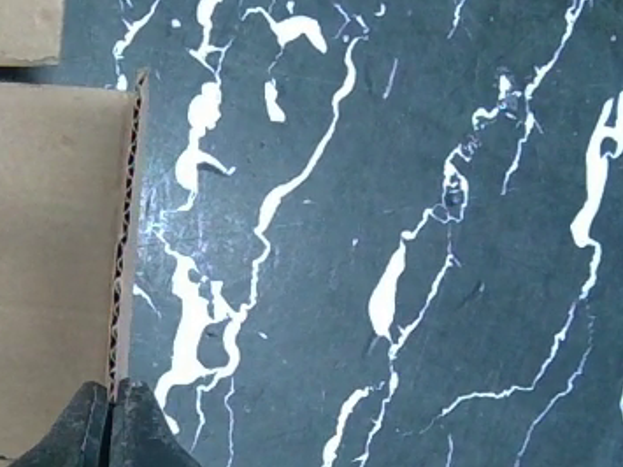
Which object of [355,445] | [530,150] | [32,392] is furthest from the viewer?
[530,150]

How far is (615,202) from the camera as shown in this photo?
26.5cm

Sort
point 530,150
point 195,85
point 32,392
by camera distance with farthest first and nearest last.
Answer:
point 530,150 > point 195,85 > point 32,392

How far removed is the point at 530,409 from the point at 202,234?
4.80 inches

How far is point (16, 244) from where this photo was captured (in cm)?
18.1

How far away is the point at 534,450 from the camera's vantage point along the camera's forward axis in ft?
0.83

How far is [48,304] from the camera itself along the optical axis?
7.25 inches

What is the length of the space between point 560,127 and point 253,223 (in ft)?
0.34

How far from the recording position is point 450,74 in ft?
0.78

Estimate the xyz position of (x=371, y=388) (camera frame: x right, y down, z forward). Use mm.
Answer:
(17, 46, 228)

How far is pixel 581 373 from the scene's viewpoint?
26.1 centimetres

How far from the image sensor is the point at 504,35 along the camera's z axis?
0.802ft

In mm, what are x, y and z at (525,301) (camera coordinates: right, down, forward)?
(64, 21, 251)

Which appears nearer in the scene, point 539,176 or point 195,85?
point 195,85

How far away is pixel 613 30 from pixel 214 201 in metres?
0.14

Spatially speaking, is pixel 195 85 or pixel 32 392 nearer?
pixel 32 392

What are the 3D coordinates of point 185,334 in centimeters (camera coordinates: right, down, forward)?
(-3.4, 2.7, 20.2)

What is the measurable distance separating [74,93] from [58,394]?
76 mm

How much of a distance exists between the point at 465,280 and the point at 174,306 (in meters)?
0.09

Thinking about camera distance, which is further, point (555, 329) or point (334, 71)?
point (555, 329)

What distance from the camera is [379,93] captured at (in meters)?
0.23

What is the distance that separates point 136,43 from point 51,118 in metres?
0.03

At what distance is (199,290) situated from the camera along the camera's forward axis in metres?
0.20
